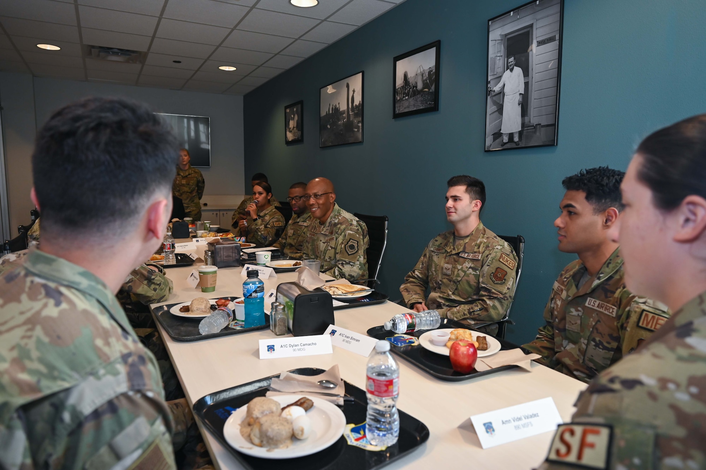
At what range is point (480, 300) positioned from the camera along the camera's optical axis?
226cm

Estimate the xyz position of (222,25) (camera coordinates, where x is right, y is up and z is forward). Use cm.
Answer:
(-127, 203, 427)

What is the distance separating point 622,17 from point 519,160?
2.94 feet

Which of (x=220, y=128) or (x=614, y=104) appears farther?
(x=220, y=128)

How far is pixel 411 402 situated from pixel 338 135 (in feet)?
13.4

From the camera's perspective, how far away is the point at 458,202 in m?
2.48

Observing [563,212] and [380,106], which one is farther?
[380,106]

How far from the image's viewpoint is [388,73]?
3984 mm

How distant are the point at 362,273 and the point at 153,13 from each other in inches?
121

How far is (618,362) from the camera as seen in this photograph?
0.55 meters

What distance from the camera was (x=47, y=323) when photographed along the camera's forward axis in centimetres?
58

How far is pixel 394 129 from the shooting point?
395cm

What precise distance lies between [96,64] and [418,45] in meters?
4.43

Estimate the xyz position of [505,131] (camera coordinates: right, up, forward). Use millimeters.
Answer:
(989, 669, 2850)

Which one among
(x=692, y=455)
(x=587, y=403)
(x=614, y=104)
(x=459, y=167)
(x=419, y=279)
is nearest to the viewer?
(x=692, y=455)

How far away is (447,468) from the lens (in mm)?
835

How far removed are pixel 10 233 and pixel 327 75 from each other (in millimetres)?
5325

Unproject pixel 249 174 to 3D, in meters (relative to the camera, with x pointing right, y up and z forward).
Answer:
(-1.83, 1.06, 7.77)

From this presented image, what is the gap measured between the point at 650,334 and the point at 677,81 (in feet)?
4.58

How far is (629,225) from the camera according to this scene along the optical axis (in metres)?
0.67

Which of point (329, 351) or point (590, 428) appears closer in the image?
point (590, 428)

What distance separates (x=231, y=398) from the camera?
42.0 inches

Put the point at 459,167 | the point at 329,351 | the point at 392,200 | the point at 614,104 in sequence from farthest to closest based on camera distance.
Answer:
the point at 392,200 → the point at 459,167 → the point at 614,104 → the point at 329,351
